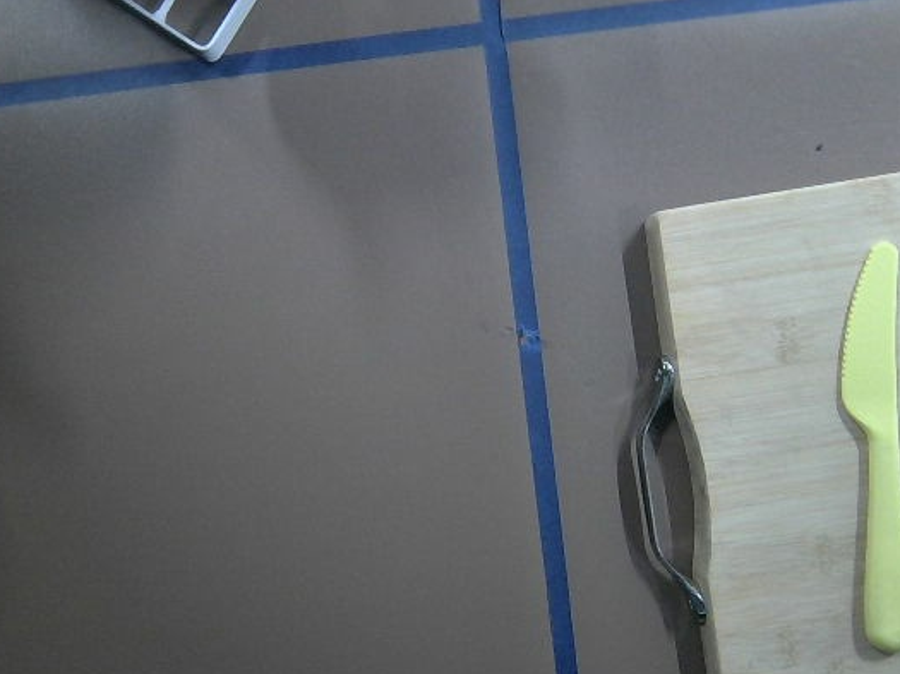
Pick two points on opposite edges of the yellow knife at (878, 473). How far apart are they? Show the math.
True size ≈ 16.8 cm
Opposite edges: (865, 260), (889, 652)
Size in pixels = √((889 - 865)² + (652 - 260)²) = 393 px
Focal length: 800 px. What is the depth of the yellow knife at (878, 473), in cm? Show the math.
Distance from the camera = focal length · true size / size in pixels = 800 · 16.8 / 393 = 34.2 cm
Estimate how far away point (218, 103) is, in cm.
35.2
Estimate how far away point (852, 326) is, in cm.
33.9
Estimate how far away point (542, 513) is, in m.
0.359
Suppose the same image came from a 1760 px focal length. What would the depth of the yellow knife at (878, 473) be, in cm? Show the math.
Distance from the camera = focal length · true size / size in pixels = 1760 · 16.8 / 393 = 75.2 cm
